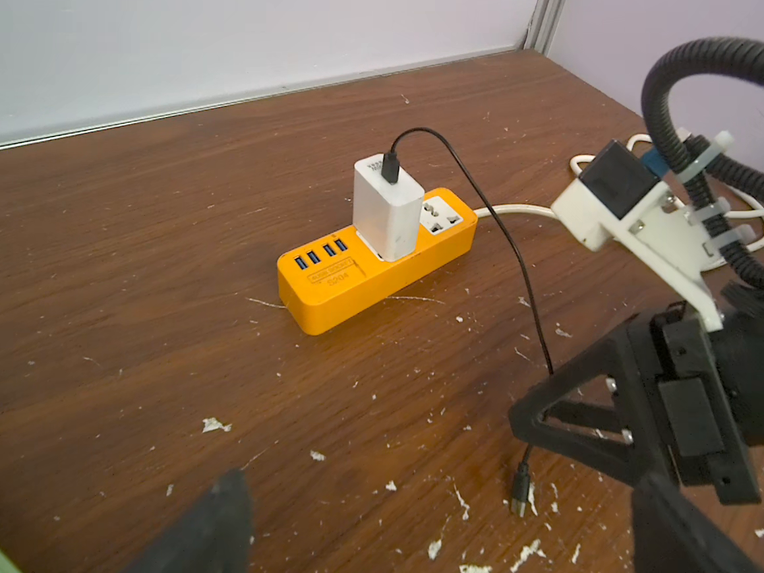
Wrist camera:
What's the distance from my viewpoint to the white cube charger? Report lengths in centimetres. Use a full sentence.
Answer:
The camera depth at the white cube charger is 29.3 cm.
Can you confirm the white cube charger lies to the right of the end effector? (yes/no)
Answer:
No
